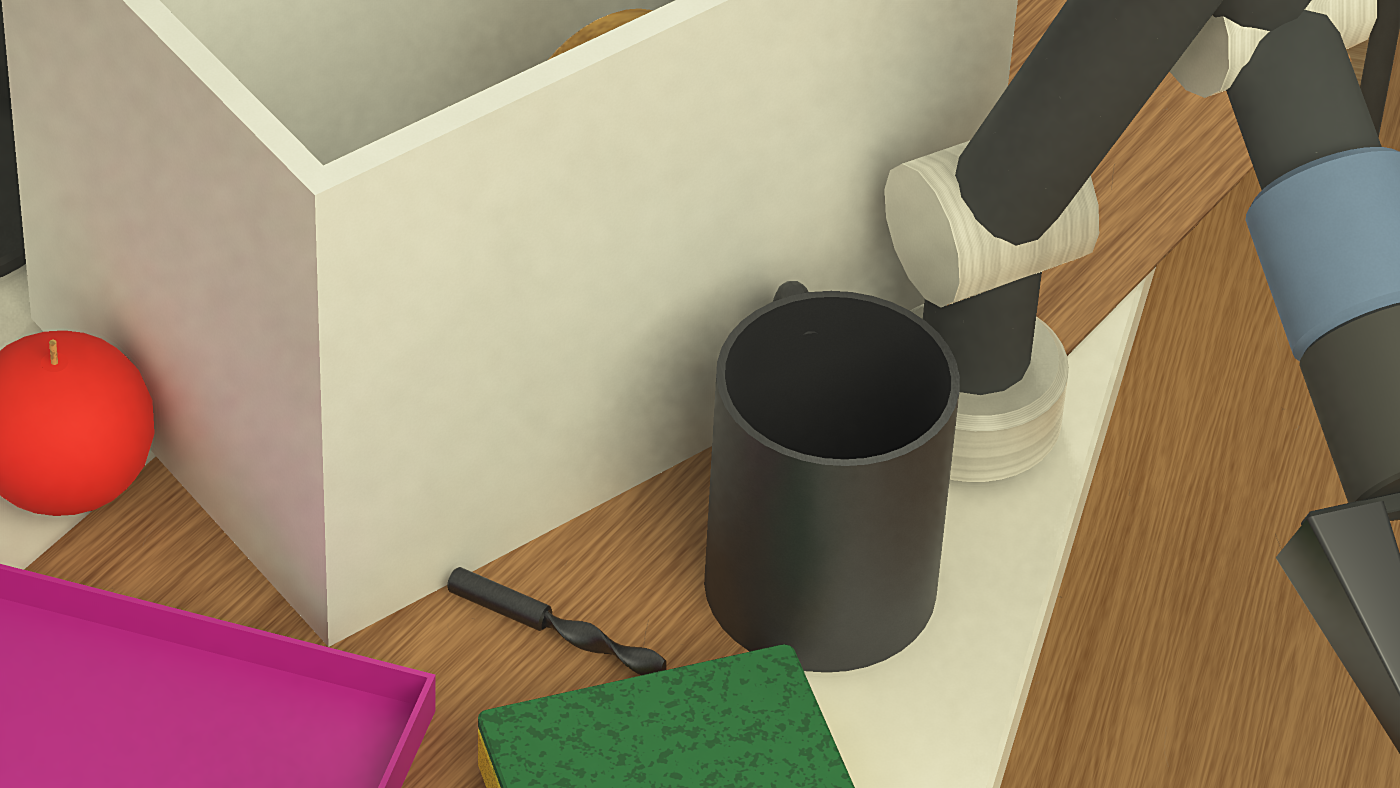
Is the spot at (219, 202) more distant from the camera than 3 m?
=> No
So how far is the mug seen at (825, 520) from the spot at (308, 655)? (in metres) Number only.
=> 0.19
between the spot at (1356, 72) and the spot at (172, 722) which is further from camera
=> spot at (1356, 72)
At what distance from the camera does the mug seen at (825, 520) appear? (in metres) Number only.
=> 1.58
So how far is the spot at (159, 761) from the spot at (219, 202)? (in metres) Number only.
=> 0.20
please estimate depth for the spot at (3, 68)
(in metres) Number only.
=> 1.81
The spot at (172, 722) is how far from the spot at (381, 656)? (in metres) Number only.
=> 0.08
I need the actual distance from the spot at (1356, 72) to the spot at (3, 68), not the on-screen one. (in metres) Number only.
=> 1.27
